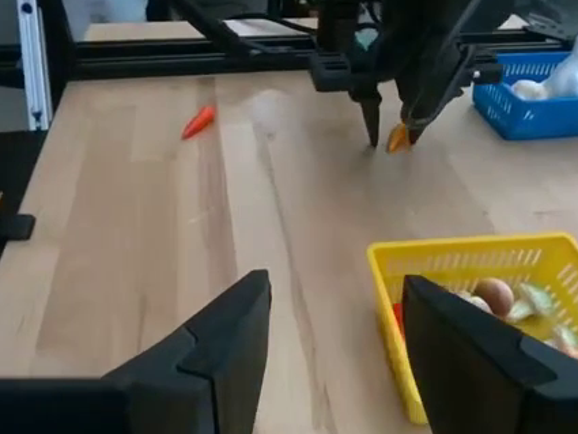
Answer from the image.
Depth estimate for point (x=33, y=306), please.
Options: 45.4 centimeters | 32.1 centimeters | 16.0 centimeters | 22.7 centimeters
32.1 centimeters
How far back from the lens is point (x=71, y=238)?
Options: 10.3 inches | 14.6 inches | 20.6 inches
14.6 inches
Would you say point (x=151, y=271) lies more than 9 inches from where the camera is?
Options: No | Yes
Yes
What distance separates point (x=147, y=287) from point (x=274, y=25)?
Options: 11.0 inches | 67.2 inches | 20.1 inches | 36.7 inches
20.1 inches
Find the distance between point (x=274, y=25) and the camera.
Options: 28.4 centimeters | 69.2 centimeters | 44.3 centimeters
69.2 centimeters
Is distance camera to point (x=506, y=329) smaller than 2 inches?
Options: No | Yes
No
